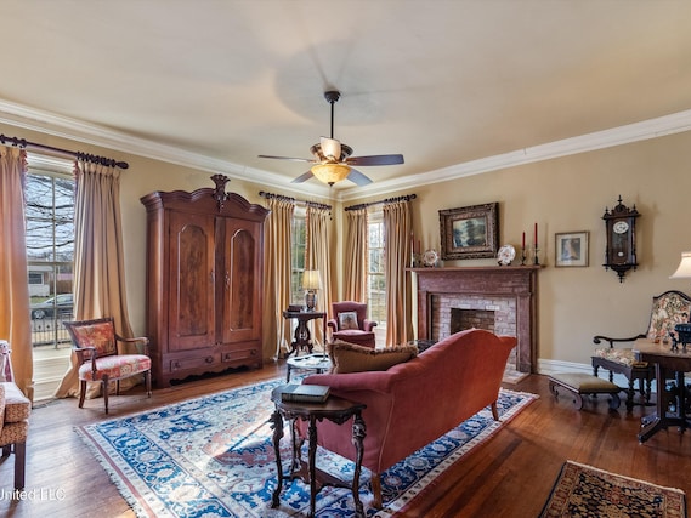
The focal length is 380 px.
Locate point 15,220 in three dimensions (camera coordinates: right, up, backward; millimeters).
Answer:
(-3323, 390, -3846)

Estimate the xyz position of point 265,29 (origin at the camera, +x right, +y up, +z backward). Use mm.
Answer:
(-552, 1585, -2630)

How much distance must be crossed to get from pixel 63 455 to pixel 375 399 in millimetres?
2412

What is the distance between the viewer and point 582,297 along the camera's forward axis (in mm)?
4703

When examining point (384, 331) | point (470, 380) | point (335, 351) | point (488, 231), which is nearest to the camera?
point (335, 351)

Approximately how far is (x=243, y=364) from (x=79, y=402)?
1.89 meters

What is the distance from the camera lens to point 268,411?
12.0 ft

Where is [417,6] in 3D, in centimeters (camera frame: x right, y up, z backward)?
(45, 159, -239)

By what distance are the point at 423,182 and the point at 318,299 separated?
2.74 meters

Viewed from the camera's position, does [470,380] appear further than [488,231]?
No

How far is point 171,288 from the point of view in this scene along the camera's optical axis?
458cm

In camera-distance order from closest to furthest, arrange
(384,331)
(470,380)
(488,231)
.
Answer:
(470,380) → (488,231) → (384,331)

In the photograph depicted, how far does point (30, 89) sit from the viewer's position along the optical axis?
3493mm

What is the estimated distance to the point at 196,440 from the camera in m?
3.02

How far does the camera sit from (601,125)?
4.33 m

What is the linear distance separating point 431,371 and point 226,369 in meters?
3.56

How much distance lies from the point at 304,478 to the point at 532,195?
4.56 meters

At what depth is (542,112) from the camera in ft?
13.0

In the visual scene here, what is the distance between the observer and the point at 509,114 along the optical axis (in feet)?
13.2

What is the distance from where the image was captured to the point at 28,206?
4140 mm

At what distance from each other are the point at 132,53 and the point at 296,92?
1.32 m

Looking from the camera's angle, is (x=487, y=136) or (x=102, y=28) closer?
(x=102, y=28)

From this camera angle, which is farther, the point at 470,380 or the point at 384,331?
the point at 384,331
